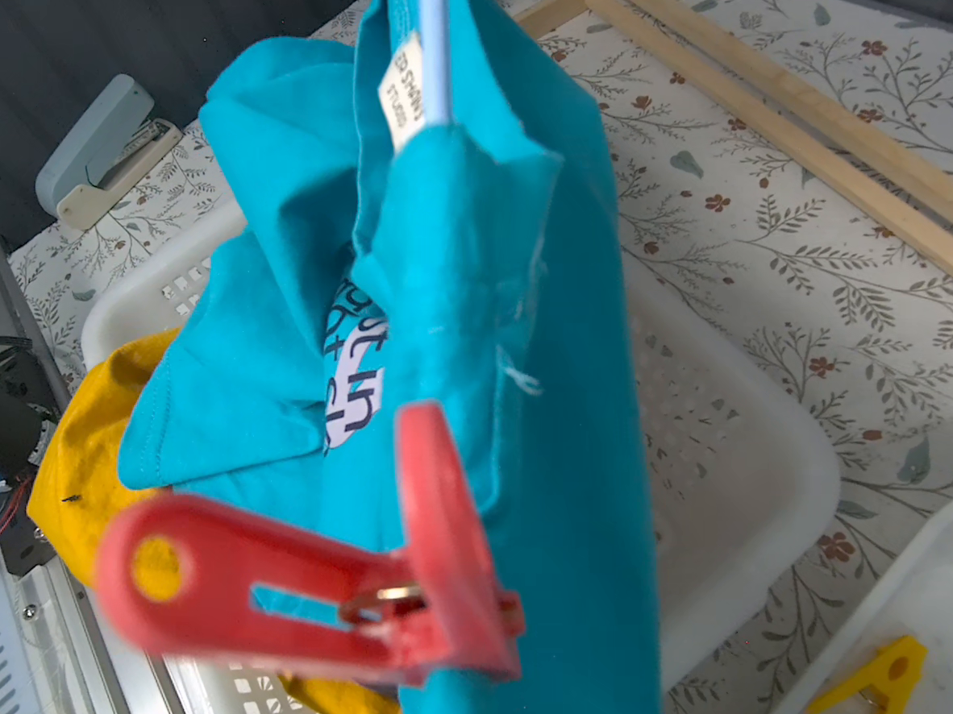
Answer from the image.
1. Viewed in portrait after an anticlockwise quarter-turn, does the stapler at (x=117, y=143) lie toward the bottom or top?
bottom
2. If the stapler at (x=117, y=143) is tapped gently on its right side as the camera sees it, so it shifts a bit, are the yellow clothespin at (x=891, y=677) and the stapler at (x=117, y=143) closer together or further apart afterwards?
further apart
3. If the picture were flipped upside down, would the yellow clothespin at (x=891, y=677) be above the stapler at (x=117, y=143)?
yes
